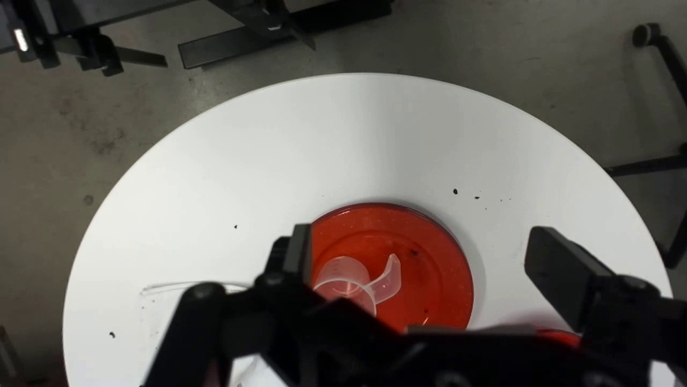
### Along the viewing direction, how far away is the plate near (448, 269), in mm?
513 millimeters

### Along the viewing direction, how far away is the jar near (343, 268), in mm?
516 millimeters

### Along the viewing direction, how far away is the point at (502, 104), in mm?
488 millimeters

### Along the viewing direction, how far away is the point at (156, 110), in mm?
1287 millimeters

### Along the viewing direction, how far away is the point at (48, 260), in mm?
1443 millimeters

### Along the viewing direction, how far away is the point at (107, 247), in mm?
567 millimeters

